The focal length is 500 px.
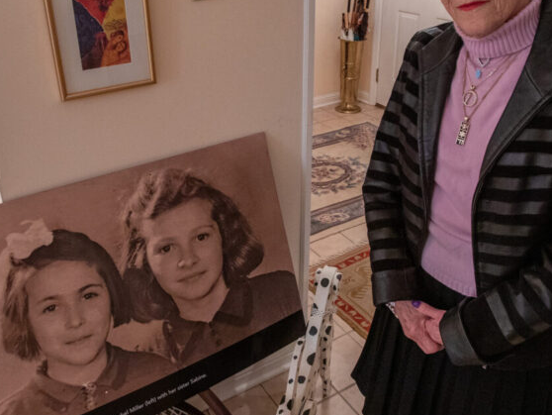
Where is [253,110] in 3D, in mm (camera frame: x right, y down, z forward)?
(-64, -265, 1348)

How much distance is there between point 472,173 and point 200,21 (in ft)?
2.20

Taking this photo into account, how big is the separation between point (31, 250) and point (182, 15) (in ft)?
2.07

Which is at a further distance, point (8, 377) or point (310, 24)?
point (310, 24)

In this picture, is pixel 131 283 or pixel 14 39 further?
pixel 131 283

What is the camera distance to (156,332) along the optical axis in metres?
1.20

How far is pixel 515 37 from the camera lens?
91 centimetres

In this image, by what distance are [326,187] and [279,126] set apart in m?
1.76

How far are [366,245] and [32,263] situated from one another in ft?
6.05

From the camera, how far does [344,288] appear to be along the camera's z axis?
235 cm

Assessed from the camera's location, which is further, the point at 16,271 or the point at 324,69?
the point at 324,69

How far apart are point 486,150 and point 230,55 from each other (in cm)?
62

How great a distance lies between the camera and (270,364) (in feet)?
6.18

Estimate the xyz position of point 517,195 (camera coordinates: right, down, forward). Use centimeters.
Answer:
(40, -3, 96)

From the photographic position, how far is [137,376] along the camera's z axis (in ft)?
3.92

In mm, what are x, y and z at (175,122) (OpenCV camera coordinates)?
(-251, -212, 1209)

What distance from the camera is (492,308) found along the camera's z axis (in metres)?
1.02

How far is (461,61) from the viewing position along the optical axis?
3.34ft

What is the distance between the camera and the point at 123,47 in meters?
1.04

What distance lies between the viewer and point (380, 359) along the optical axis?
1.34 m

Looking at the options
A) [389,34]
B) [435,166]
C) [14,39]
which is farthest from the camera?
[389,34]

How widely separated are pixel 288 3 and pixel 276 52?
0.43 ft

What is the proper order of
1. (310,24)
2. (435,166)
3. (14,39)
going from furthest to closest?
(310,24), (435,166), (14,39)
